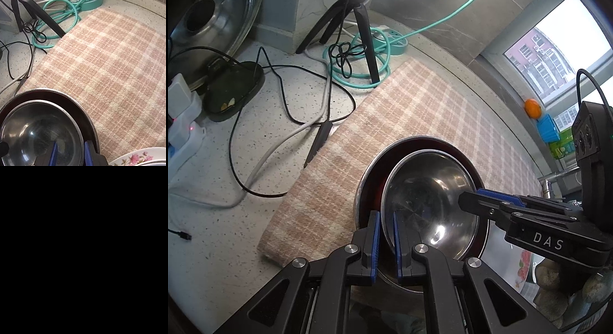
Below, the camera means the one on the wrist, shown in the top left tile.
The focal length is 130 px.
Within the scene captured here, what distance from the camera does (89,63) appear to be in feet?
0.744

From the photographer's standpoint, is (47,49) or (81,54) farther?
(47,49)

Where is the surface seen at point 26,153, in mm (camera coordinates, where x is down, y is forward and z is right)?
(89, 136, -74)

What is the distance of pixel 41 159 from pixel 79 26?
262 mm

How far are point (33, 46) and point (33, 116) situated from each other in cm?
23.1

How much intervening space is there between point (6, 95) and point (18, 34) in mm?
217

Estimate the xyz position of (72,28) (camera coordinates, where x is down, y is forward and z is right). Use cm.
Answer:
(-11.9, 26.2, -1.9)

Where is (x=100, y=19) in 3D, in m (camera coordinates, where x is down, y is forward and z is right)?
(-0.154, 0.276, 0.044)

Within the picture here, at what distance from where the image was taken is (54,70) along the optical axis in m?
0.233

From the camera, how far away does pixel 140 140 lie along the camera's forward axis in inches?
6.41

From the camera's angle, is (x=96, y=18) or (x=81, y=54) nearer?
(x=81, y=54)

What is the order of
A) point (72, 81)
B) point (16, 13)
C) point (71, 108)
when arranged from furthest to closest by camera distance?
point (16, 13) → point (72, 81) → point (71, 108)

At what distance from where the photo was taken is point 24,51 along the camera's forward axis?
31.7 centimetres

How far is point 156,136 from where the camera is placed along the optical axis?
16.0cm

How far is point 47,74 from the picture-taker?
23.2 centimetres

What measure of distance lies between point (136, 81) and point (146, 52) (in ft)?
0.237

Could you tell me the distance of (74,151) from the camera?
12.6 cm

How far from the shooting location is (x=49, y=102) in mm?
134

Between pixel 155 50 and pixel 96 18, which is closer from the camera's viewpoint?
pixel 155 50

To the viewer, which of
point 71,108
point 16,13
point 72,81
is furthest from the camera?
point 16,13

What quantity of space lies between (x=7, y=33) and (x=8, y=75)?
20.3 cm

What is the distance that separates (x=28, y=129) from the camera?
5.67 inches

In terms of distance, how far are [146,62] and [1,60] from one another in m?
0.374
